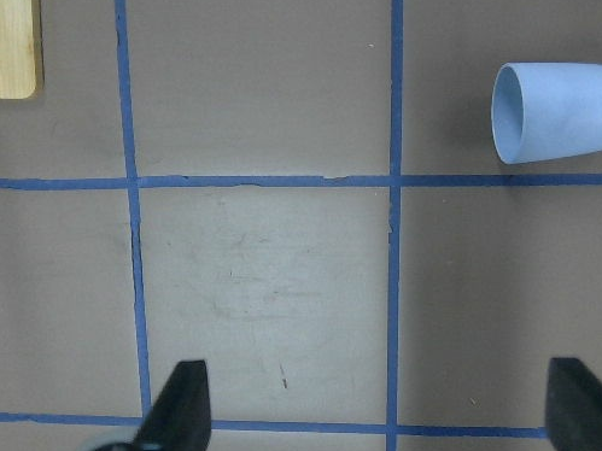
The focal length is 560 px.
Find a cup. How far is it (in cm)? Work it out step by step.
Location: (553, 110)
Edge pixels: (573, 63), (573, 154)
Size in the image = 154 − 63 = 91 px
True size ≈ 7.0 cm
Depth = focal length × true size / size in the image = 560 × 7.0 / 91 = 43.1 cm
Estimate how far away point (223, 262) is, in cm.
52.4
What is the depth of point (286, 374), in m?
0.540
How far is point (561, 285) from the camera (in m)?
0.508
